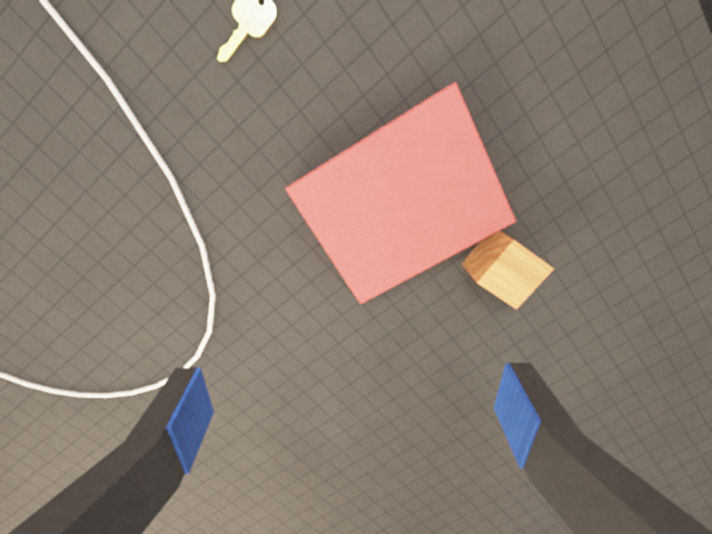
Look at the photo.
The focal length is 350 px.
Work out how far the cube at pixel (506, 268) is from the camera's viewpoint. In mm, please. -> Around 218 mm.
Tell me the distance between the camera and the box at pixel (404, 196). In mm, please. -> Around 213 mm.
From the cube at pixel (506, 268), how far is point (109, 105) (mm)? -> Around 266 mm.
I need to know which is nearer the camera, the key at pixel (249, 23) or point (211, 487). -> The key at pixel (249, 23).
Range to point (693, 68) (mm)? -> Around 209 mm.
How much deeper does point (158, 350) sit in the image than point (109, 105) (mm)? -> Around 63 mm.
